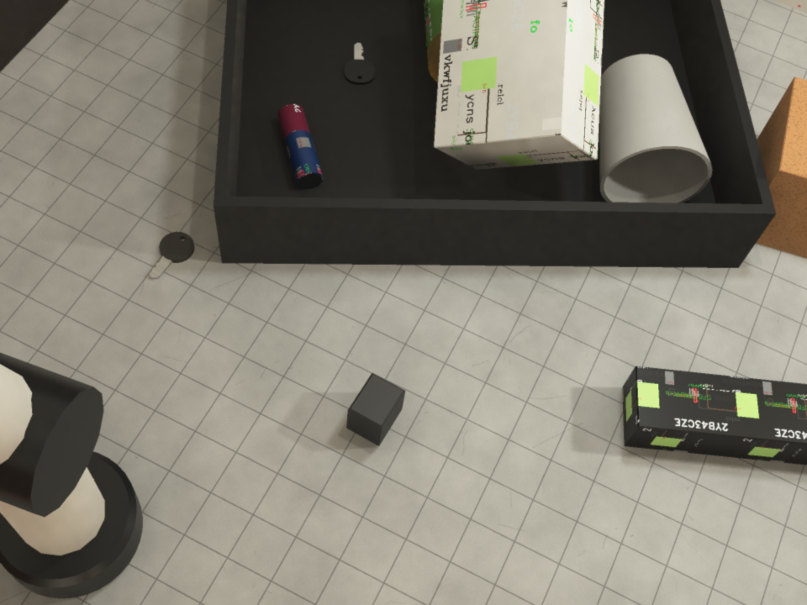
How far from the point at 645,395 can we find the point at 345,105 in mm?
345

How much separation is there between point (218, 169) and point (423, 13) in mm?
290

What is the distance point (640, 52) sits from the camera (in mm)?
900

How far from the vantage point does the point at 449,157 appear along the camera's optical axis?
82.6cm

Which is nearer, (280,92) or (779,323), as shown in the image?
(779,323)

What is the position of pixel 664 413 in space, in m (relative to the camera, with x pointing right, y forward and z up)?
(0.177, 0.690, -0.075)

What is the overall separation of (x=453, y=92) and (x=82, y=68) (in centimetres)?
32.4

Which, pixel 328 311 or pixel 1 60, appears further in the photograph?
pixel 1 60

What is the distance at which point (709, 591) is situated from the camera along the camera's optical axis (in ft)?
2.196

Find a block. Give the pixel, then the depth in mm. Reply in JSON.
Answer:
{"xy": [375, 409], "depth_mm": 678}

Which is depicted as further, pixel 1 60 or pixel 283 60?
pixel 1 60

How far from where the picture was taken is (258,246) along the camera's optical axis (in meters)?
0.746

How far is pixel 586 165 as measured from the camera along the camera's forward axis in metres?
0.833

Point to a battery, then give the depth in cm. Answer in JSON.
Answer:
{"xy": [300, 146], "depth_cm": 79.4}

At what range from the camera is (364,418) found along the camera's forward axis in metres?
0.675

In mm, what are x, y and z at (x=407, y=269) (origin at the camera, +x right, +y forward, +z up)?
(3, 774, 25)

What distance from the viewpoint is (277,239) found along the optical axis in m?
0.739

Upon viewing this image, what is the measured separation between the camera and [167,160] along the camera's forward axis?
80.7cm

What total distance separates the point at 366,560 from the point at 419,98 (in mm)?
391
